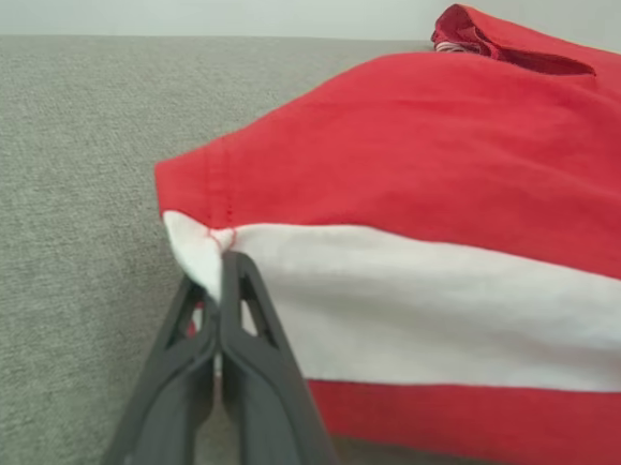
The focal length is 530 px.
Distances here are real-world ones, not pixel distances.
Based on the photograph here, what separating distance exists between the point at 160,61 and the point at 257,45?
10.0cm

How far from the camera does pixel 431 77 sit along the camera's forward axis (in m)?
0.166

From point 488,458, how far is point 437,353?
0.033m

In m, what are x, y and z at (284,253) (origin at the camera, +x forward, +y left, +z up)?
(0.108, 0.006, -0.004)

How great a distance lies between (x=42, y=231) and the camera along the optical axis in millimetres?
157

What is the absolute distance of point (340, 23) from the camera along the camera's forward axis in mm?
628

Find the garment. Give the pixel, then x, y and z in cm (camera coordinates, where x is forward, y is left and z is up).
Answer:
(488, 200), at (13.9, -4.3, 0.8)

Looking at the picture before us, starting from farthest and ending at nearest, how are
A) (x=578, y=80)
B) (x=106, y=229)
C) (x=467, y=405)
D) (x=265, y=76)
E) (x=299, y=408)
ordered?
(x=265, y=76), (x=578, y=80), (x=106, y=229), (x=467, y=405), (x=299, y=408)

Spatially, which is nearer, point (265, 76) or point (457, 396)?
point (457, 396)

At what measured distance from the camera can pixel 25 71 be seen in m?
0.240

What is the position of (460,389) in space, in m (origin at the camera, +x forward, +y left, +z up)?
(0.129, -0.033, -0.036)

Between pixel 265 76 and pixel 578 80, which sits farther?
pixel 265 76

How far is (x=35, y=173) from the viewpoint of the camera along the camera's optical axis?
0.584ft

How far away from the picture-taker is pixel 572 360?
140 mm

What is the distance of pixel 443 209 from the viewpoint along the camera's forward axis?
0.132 m

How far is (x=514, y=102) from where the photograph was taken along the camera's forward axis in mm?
175

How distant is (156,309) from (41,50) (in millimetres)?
205

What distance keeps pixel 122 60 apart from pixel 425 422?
25.1cm
